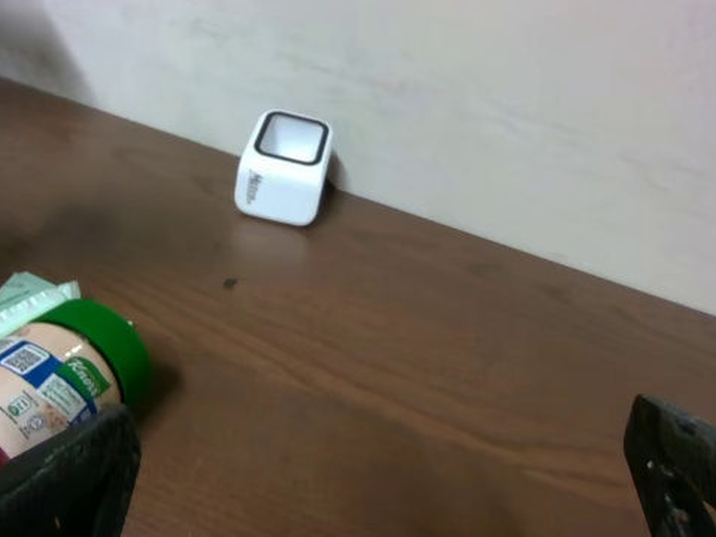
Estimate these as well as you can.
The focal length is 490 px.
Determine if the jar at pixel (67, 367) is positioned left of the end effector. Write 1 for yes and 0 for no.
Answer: 1
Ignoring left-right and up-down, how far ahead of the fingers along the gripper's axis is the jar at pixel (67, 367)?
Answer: ~10.5 centimetres
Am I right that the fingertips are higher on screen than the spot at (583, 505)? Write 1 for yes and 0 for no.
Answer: 1
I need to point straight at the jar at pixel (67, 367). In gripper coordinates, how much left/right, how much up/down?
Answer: left by 13.8 centimetres, then down by 6.0 centimetres
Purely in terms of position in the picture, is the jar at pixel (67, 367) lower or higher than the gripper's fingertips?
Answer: higher
